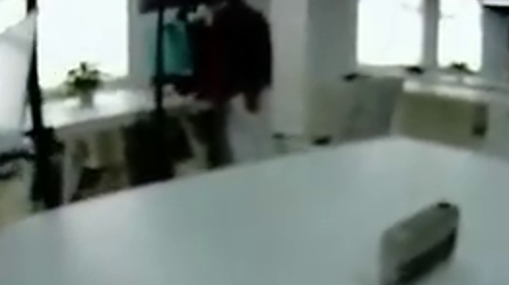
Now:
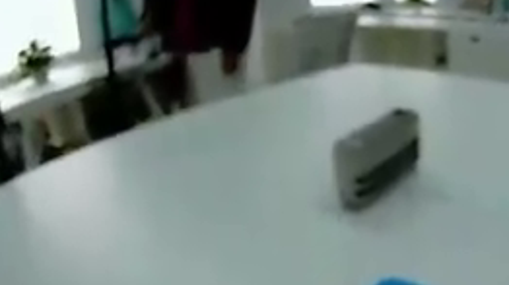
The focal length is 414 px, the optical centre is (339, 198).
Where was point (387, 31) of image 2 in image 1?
[429, 100]
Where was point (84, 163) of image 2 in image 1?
[129, 204]
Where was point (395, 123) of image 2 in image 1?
[439, 215]
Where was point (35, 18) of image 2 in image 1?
[89, 39]
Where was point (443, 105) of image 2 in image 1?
[481, 190]
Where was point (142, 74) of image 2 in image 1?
[187, 114]
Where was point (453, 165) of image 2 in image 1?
[485, 255]
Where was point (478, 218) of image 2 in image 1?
out of view
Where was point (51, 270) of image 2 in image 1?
out of view
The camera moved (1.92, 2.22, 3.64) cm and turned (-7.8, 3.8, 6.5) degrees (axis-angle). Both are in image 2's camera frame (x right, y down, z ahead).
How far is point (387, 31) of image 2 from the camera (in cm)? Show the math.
Same point in image 1: (429, 100)
Lens distortion: too large to triangulate
Depth ≈ 346.1 cm
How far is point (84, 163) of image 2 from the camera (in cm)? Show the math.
Same point in image 1: (129, 204)
Lens distortion: too large to triangulate
Depth ≈ 56.7 cm
